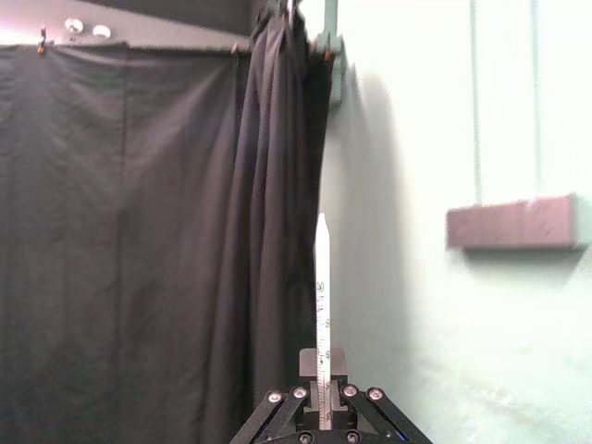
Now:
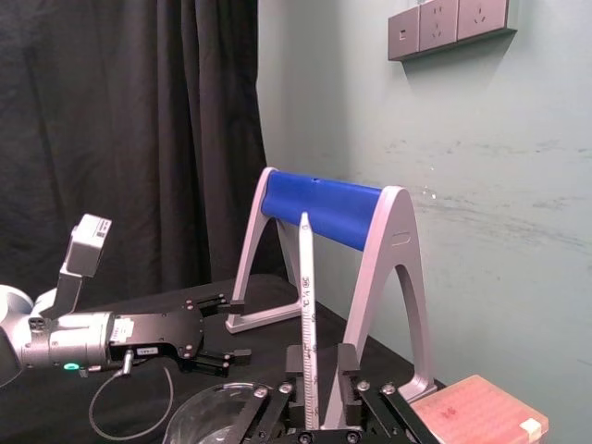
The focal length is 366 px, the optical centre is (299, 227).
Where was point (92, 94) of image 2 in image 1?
[165, 250]
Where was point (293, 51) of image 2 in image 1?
[351, 216]
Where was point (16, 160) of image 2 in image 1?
[89, 306]
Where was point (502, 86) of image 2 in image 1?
[579, 298]
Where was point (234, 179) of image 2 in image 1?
[287, 346]
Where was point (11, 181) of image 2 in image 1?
[80, 326]
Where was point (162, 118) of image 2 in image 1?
[224, 279]
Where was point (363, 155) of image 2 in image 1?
[423, 332]
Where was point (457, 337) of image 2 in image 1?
out of view
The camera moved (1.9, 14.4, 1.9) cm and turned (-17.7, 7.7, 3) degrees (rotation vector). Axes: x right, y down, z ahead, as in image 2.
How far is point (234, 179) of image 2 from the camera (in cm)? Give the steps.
Same point in image 1: (287, 346)
Lens distortion: small
Without the rotation = (287, 346) rotated by (17.7, -7.7, -3) degrees = (242, 231)
Shift in y = 231 - 179 = 52 px
Pixels from centre = 231 - 227 = 4 px
Depth = (focal length * move down - pixels from centre * move ahead) / shift = (366 * 14.4 - 4 * 1.9) / 52 = (5270.4 - 7.6) / 52 = 5262.8 / 52 = 101.2 cm
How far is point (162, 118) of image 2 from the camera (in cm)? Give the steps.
Same point in image 1: (224, 279)
Lens distortion: small
Without the rotation = (224, 279) rotated by (17.7, -7.7, -3) degrees = (170, 170)
Shift in y = 170 - 118 = 52 px
Pixels from centre = 170 - 227 = -57 px
Depth = (focal length * move down - pixels from centre * move ahead) / shift = (366 * 14.4 - (-57) * 1.9) / 52 = (5270.4 - (-108.3)) / 52 = 5378.7 / 52 = 103.4 cm
